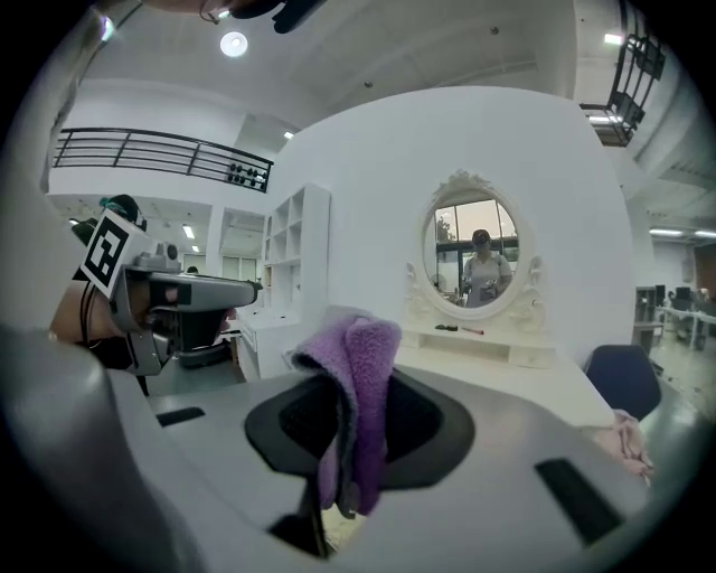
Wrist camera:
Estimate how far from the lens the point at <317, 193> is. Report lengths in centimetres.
135.8 cm
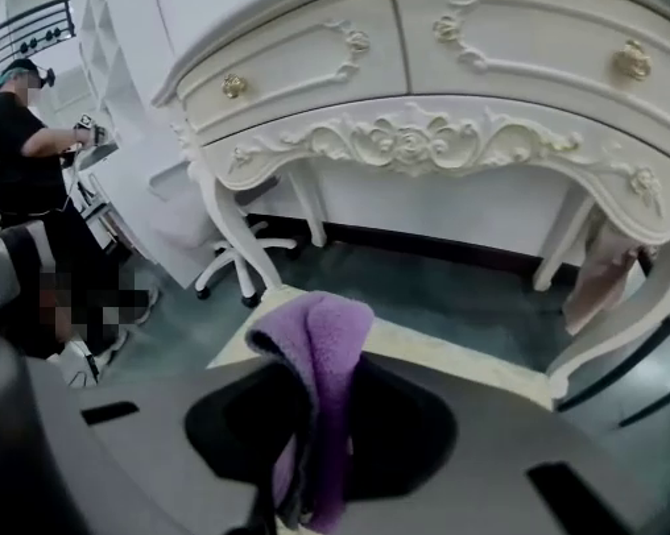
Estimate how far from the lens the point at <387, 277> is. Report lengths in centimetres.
78.6 cm
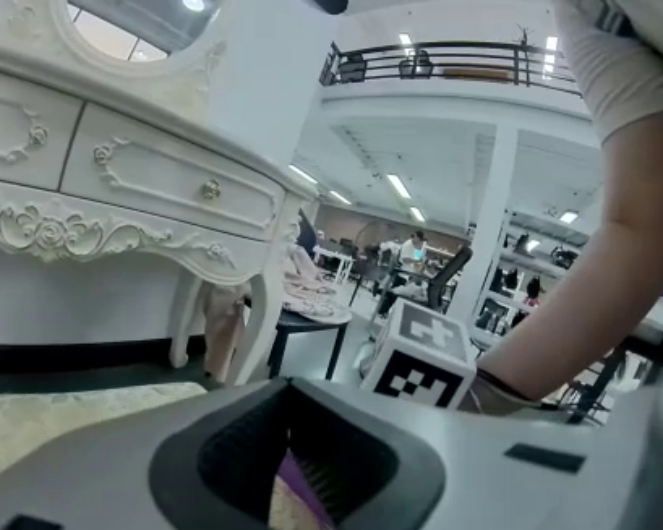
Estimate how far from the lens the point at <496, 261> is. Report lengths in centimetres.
220.1 cm
